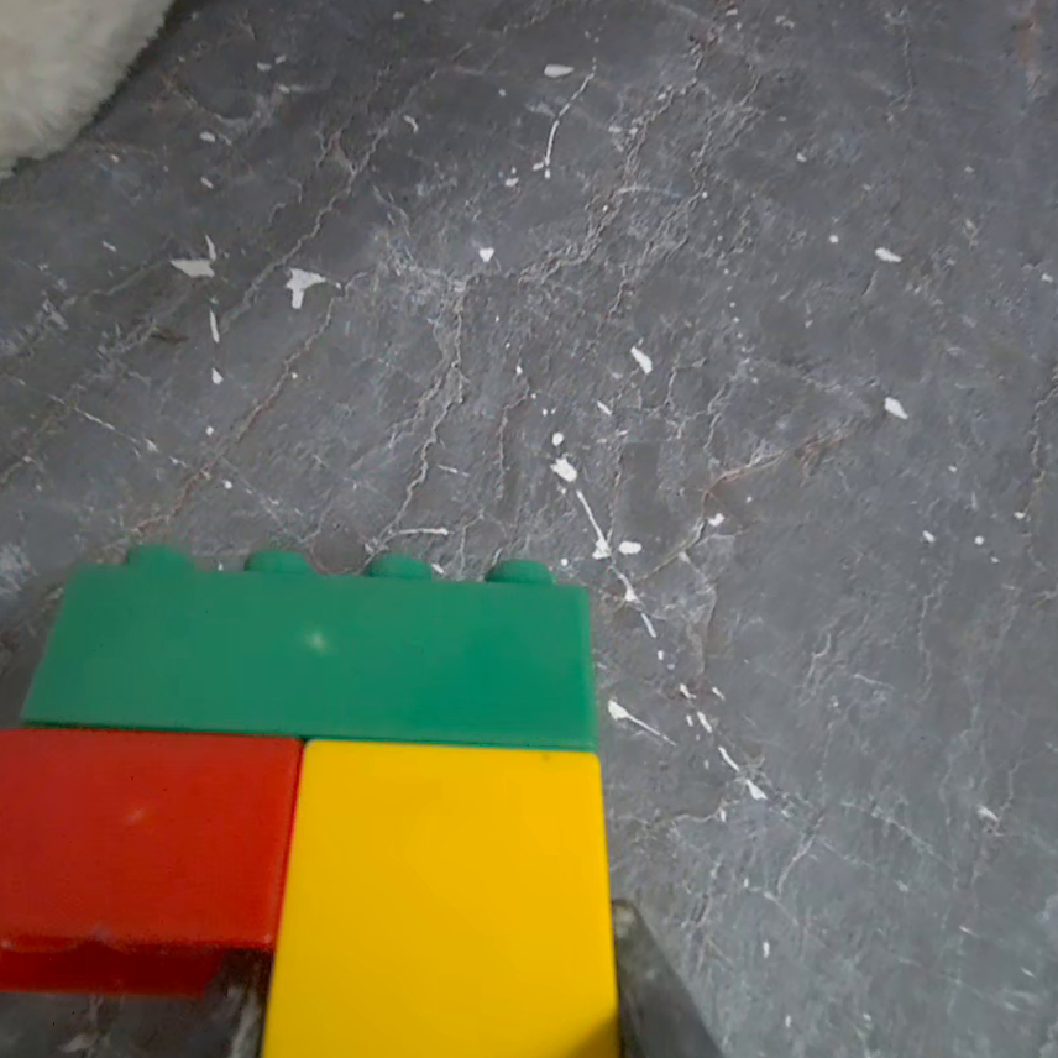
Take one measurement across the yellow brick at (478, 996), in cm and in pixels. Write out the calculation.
True size ≈ 3.3 cm
Edges: (272, 987), (616, 1003)
Size in pixels = sqrt((616 - 272)^2 + (1003 - 987)^2) = 344 px
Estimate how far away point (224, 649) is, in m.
0.103
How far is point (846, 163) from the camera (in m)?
0.244
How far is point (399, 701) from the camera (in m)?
0.097
